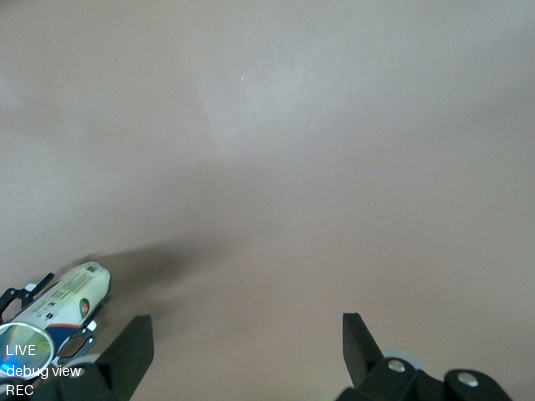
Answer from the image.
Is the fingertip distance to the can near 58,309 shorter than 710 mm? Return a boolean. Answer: true
